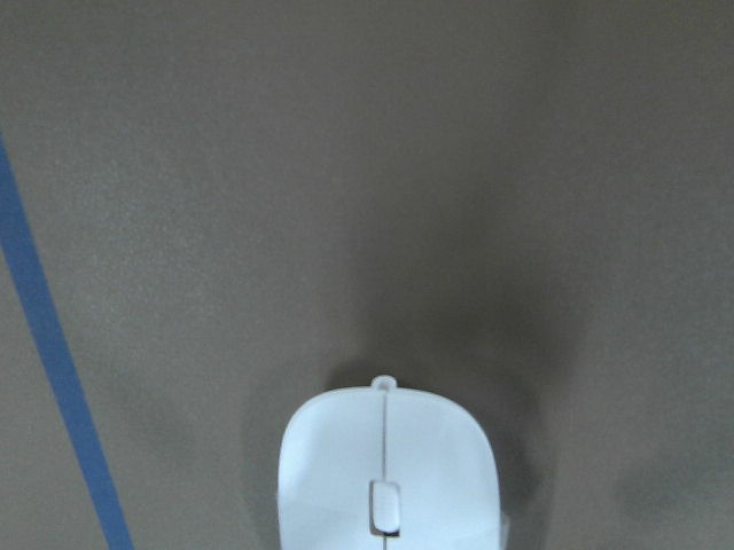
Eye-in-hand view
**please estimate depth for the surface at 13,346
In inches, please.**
Looks like 6.2 in.

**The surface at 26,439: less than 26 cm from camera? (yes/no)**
Yes

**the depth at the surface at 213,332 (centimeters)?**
Somewhere near 14.5 cm.

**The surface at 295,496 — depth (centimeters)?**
Around 13.8 cm.

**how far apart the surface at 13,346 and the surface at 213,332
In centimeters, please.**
Around 6.4 cm, point to point.

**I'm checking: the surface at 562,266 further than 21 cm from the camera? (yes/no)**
No

